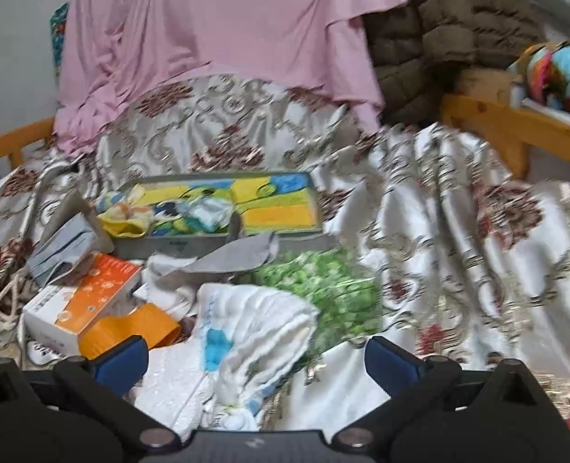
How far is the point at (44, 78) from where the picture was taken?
104.0 centimetres.
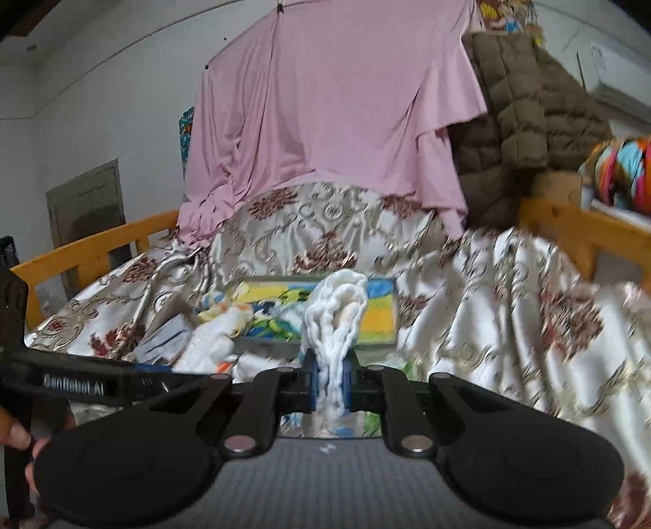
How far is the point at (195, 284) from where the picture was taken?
62.3 centimetres.
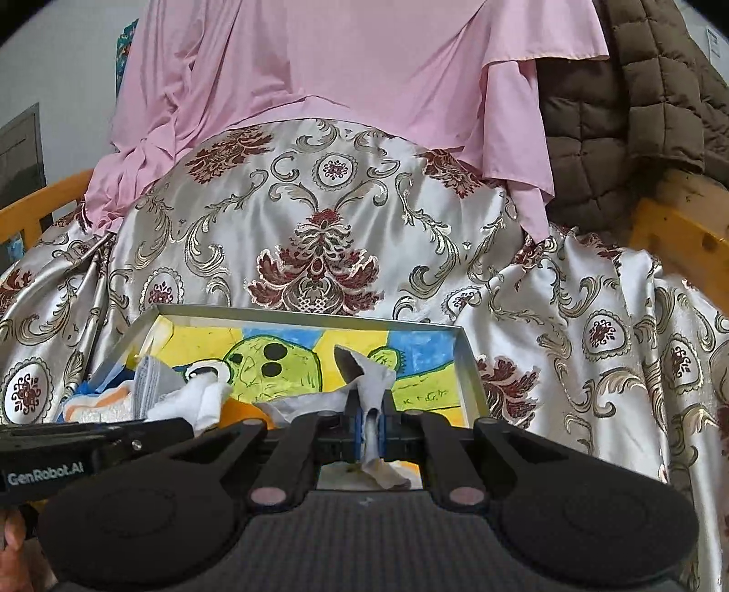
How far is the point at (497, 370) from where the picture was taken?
32.7 centimetres.
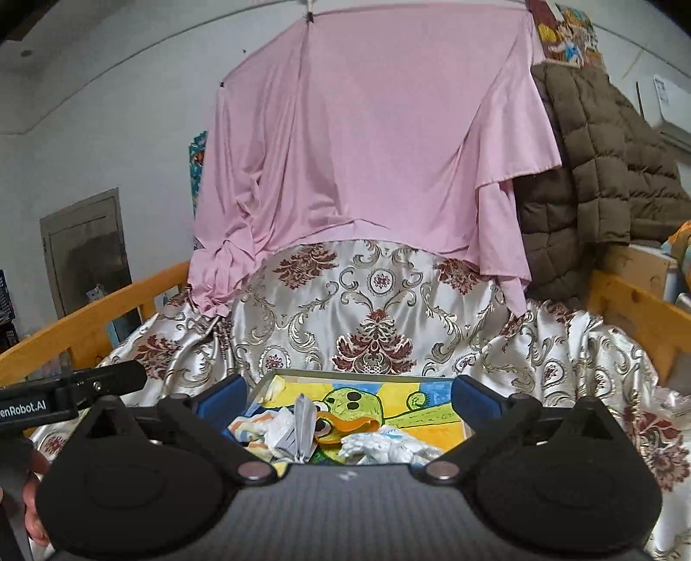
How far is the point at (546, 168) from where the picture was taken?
60.5 centimetres.
